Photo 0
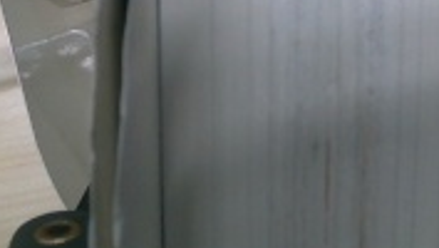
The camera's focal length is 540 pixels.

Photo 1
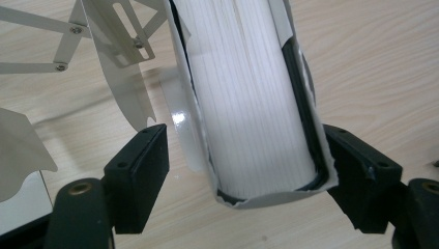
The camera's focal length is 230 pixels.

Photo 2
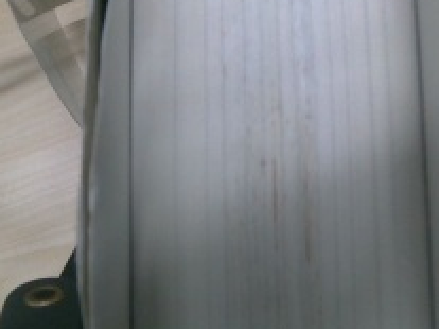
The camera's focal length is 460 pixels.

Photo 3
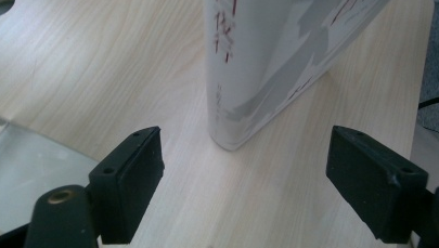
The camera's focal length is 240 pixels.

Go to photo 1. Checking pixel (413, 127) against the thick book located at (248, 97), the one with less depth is the thick book located at (248, 97).
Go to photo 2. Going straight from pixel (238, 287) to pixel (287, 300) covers 0.3 inches.
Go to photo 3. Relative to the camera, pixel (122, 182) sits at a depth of 2.6 inches.
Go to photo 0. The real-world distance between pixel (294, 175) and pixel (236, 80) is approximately 0.5 inches.
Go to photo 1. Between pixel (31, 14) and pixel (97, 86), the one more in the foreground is pixel (31, 14).
